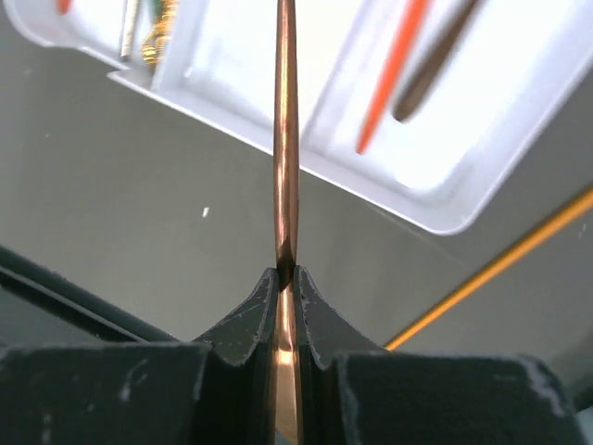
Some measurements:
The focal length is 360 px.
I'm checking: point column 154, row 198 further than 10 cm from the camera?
yep
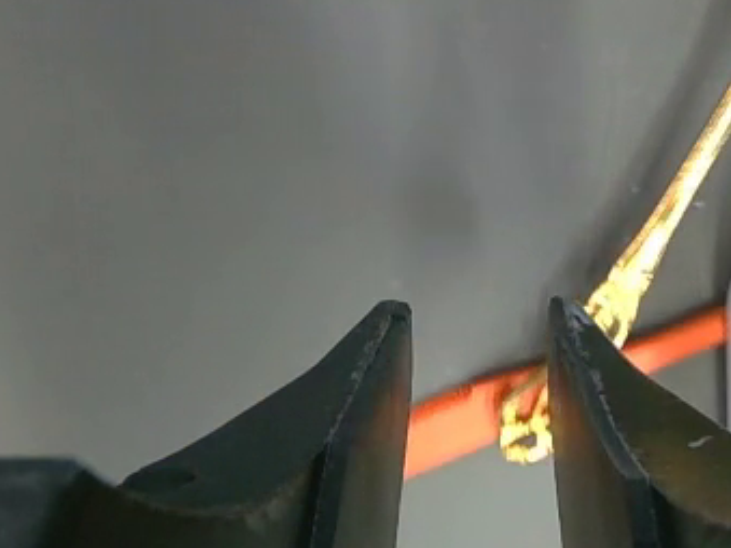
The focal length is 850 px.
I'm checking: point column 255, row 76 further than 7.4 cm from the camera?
yep
